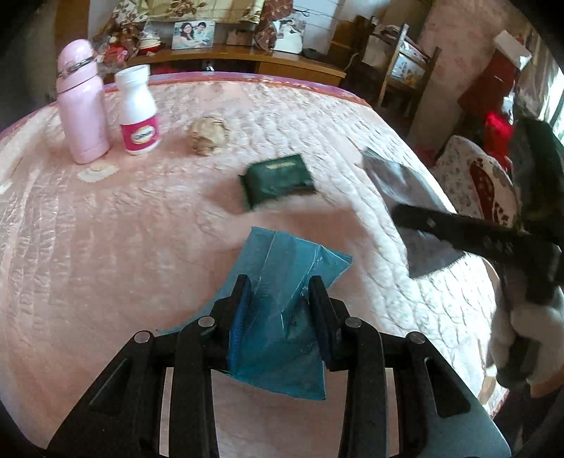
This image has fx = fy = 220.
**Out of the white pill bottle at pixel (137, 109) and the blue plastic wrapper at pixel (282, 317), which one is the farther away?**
The white pill bottle.

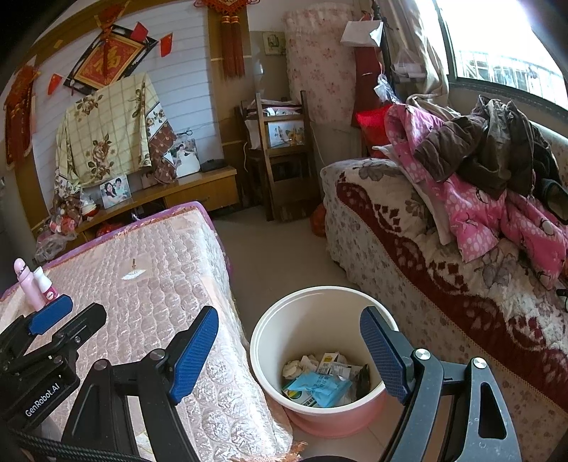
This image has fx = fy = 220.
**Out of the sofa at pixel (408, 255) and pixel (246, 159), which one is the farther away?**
Pixel (246, 159).

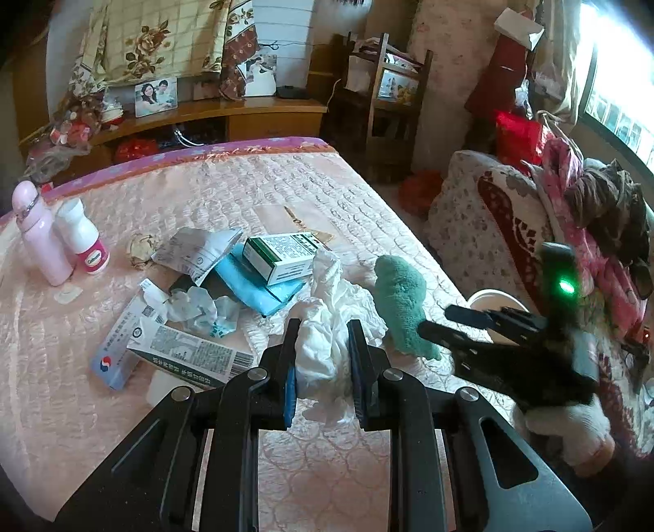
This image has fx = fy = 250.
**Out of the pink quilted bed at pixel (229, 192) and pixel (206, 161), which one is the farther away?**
Pixel (206, 161).

